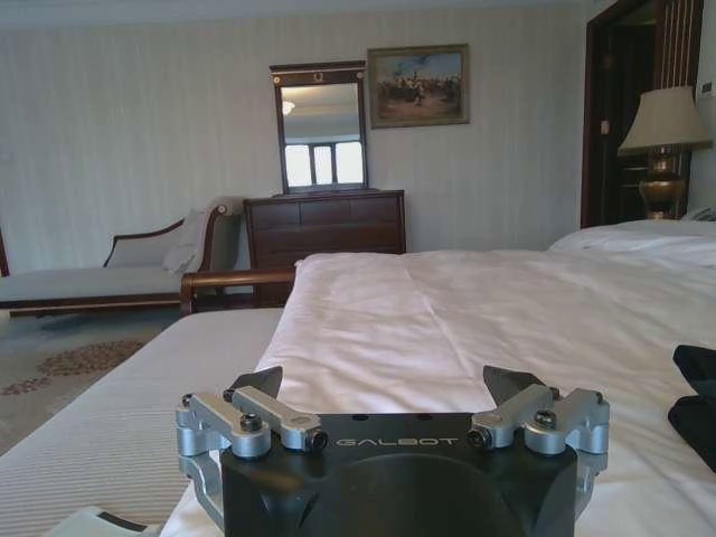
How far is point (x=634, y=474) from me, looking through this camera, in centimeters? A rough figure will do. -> 36 centimeters
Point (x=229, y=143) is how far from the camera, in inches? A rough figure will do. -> 139 inches
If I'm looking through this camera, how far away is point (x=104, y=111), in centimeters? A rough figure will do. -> 344 centimeters
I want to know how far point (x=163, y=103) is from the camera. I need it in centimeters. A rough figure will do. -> 345 centimeters
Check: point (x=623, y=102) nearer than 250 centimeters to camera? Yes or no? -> No
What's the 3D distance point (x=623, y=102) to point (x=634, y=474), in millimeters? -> 3827 millimeters
